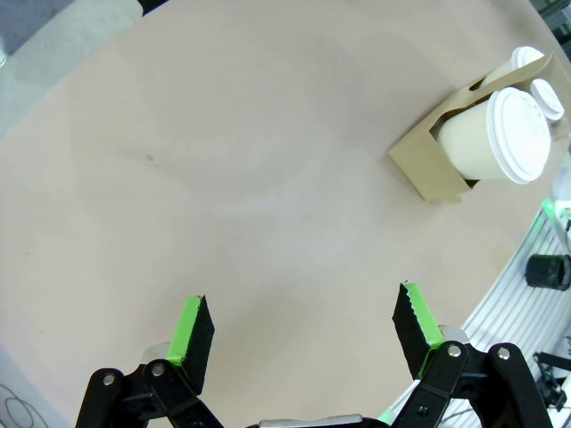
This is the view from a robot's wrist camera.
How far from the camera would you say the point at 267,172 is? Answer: About 0.362 meters
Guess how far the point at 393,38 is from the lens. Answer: About 0.407 meters
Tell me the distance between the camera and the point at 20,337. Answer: About 0.292 meters
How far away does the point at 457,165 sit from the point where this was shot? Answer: About 0.289 meters
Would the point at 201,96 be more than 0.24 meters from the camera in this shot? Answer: Yes
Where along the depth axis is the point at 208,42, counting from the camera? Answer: About 0.359 meters
